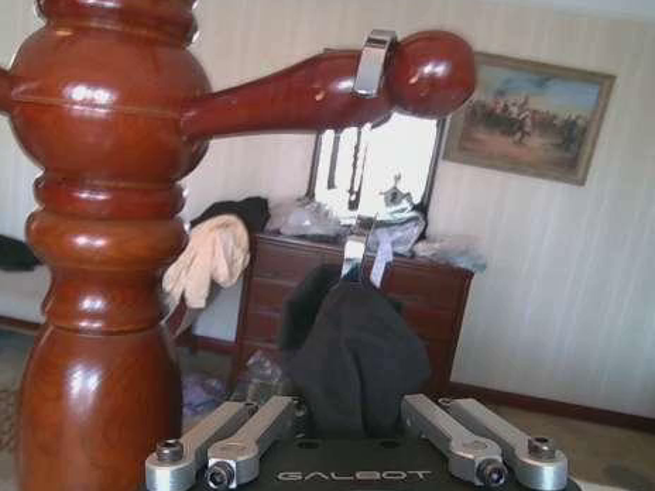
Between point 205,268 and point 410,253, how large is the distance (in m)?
1.063

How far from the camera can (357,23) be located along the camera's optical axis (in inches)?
125.21

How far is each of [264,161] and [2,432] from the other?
1.947 meters

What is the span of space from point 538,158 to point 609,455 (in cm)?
168.5

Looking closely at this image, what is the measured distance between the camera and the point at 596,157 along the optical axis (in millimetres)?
3210

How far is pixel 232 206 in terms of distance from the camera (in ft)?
9.461

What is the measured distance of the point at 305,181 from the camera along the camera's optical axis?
3.318m

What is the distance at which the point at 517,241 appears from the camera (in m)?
3.310

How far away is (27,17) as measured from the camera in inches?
129.26

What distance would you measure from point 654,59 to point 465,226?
134.3 cm

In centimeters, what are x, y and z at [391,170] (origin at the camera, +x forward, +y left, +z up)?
(323.7, -36.8, 43.3)

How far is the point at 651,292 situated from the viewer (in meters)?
3.305

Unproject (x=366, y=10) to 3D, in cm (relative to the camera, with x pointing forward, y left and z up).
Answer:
(316.8, -21.7, 132.0)

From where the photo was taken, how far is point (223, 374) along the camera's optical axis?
3.246 metres
